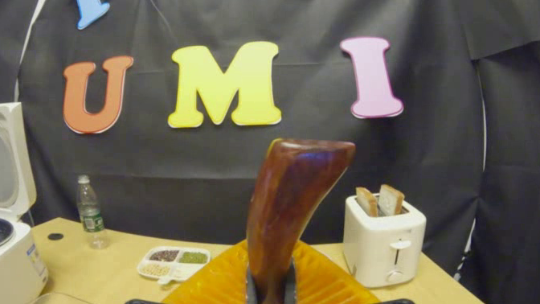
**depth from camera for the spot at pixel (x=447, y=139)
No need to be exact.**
73 cm.

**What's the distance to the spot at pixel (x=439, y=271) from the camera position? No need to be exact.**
40 cm.

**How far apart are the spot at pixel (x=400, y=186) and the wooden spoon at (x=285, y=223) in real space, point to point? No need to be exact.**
79 cm.

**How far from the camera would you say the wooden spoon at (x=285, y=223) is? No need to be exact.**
9 cm.

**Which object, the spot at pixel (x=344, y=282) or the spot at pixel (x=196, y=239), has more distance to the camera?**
The spot at pixel (x=196, y=239).

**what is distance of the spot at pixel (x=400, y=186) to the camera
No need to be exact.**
75 cm.

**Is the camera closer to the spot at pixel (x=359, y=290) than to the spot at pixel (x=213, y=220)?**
Yes.

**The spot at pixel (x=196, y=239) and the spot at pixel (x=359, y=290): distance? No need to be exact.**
78 cm.

